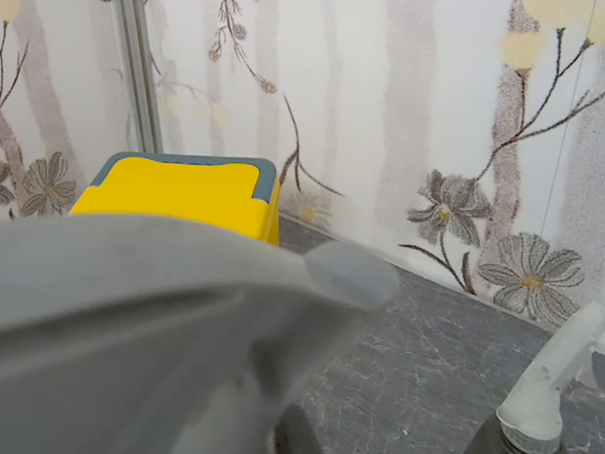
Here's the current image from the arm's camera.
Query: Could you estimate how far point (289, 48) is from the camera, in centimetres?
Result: 70.6 centimetres.
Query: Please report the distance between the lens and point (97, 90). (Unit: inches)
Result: Looks like 31.7 inches.
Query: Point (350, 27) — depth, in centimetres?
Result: 65.2 centimetres, roughly.
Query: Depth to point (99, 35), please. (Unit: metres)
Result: 0.774 metres, roughly.
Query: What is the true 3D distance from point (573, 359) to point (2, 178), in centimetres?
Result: Approximately 68.4 centimetres.
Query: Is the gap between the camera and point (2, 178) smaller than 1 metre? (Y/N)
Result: Y.
